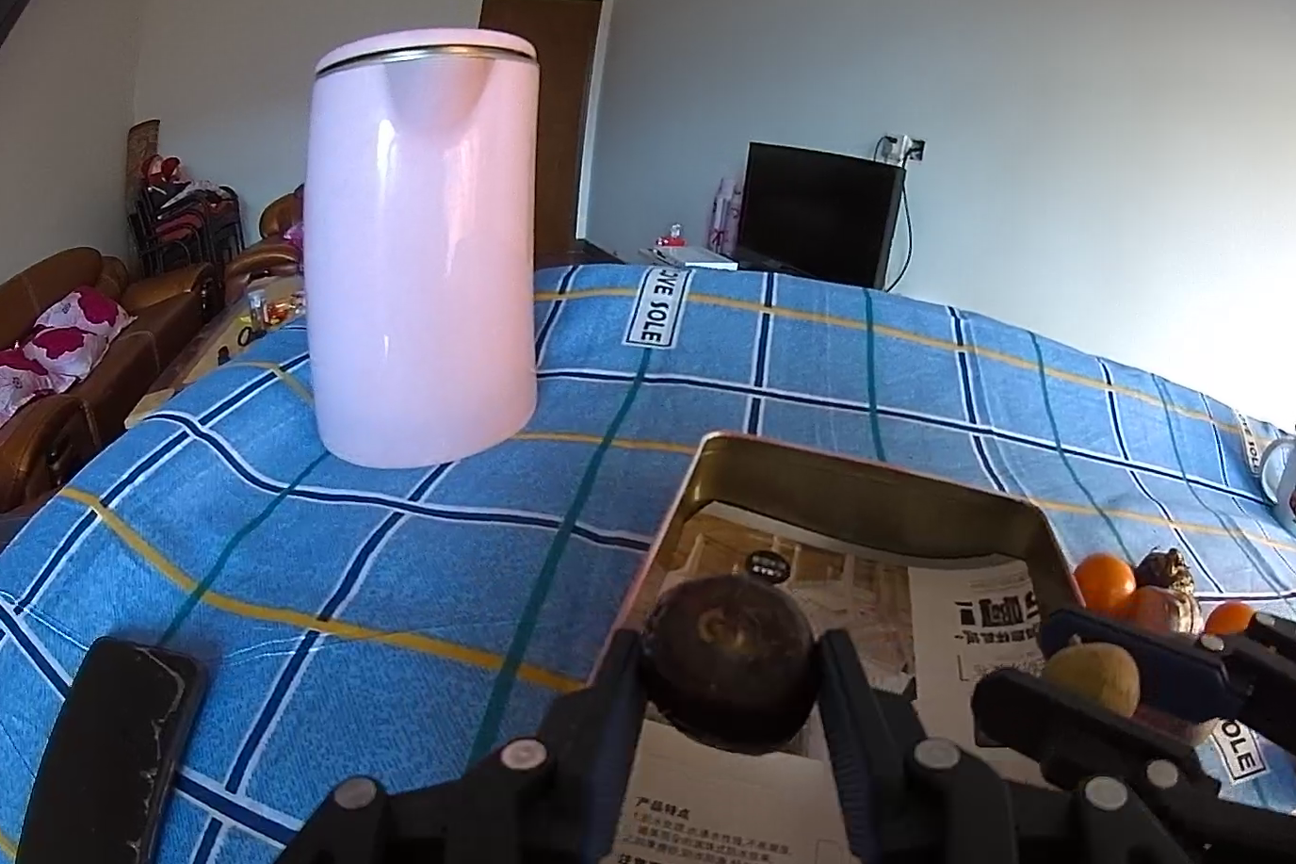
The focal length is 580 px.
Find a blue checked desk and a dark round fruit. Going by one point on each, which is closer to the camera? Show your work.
Blue checked desk: pixel (371, 554), depth ≈ 20.3 cm
Dark round fruit: pixel (729, 658), depth ≈ 10.4 cm
Compare the depths: 10.4 < 20.3
Answer: dark round fruit
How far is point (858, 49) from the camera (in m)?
1.53
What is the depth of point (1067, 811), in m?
0.06
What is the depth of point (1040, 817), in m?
0.06
